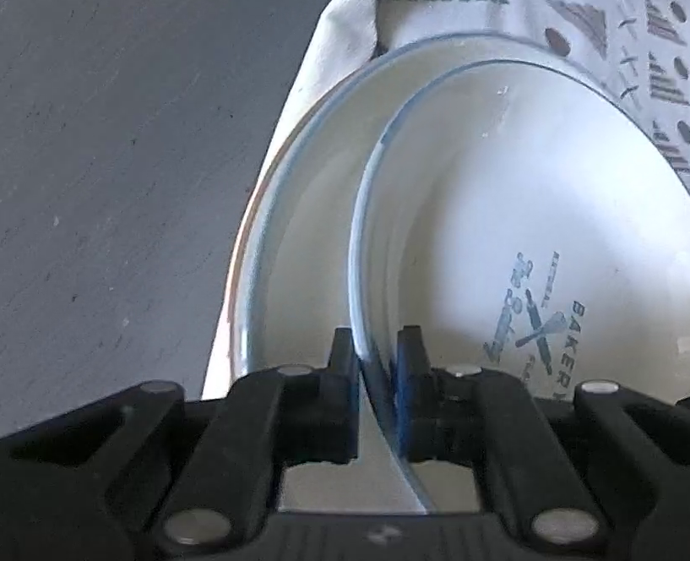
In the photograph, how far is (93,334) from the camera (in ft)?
0.57

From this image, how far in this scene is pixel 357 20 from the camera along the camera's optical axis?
20.6 centimetres

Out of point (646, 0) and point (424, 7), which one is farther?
point (646, 0)

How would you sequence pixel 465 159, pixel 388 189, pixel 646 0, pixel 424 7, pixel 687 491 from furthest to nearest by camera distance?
1. pixel 646 0
2. pixel 424 7
3. pixel 465 159
4. pixel 388 189
5. pixel 687 491

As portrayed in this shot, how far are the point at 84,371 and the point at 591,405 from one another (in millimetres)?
140

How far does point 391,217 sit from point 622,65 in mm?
210

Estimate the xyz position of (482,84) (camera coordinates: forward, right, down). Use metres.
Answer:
(0.196, 0.045, -0.064)

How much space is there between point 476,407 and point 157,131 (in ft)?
0.45

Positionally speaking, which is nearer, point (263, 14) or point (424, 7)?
point (263, 14)

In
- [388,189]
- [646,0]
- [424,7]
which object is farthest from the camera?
[646,0]

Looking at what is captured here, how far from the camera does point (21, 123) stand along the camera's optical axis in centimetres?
16.6

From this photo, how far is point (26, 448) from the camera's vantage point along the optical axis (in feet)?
0.25

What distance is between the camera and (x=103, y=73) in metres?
0.18

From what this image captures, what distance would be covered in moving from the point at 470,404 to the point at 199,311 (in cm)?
10.9

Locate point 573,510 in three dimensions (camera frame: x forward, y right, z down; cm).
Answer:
(6.5, 2.5, 2.7)

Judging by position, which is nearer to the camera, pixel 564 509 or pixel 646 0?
pixel 564 509

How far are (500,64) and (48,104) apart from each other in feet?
0.48

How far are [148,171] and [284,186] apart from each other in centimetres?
5.6

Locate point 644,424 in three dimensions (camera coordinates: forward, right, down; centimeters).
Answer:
(8.9, 4.6, 2.4)

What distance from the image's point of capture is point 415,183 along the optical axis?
19.0 cm

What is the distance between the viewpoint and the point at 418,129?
0.18 m

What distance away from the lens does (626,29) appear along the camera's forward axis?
0.32m

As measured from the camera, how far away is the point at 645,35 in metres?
0.33
